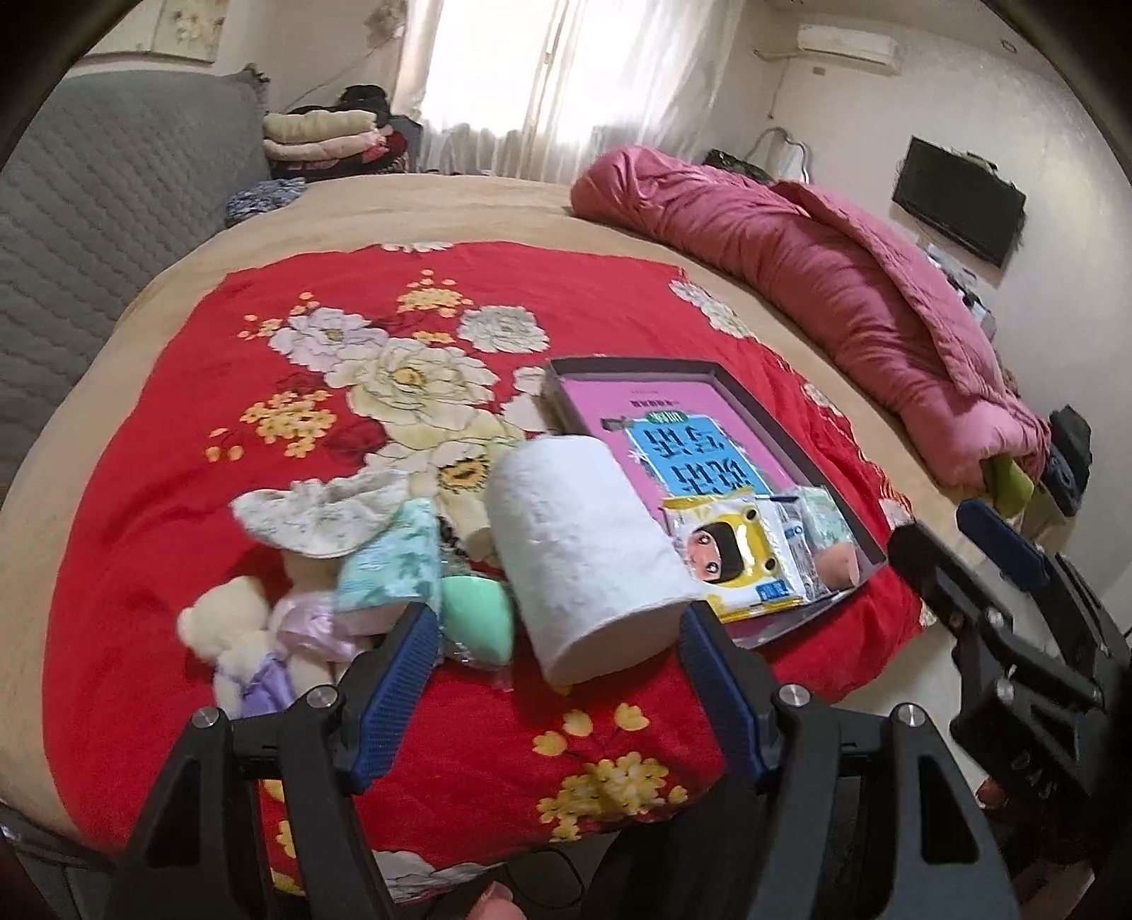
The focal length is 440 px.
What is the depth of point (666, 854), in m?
0.218
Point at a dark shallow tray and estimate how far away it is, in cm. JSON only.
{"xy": [779, 432], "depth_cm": 41.6}
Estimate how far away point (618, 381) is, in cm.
43.8
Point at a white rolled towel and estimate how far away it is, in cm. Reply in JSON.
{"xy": [588, 545], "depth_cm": 20.8}
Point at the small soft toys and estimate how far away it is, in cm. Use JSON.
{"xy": [241, 637], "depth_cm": 17.5}
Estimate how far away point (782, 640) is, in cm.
27.1
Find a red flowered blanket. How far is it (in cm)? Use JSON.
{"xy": [213, 397], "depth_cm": 31.4}
